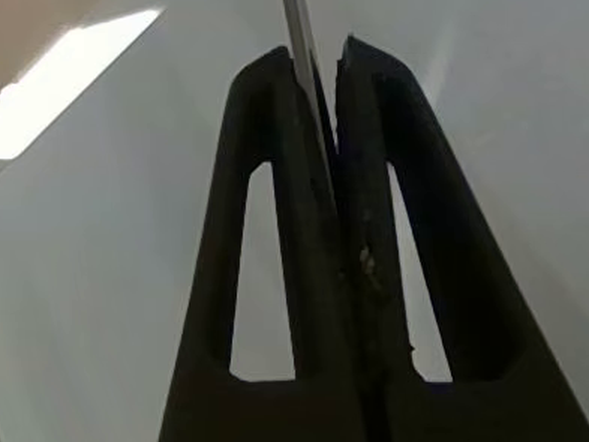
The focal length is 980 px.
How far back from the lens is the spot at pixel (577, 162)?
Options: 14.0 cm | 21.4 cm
14.0 cm
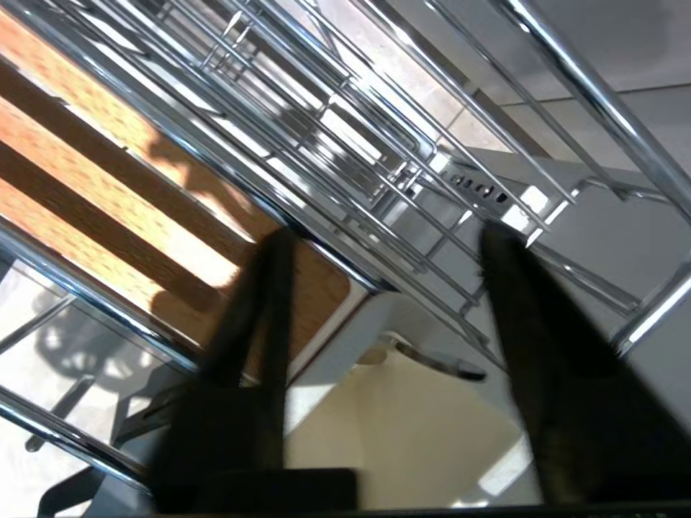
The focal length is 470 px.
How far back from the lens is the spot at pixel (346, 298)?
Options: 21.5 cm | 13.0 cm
13.0 cm
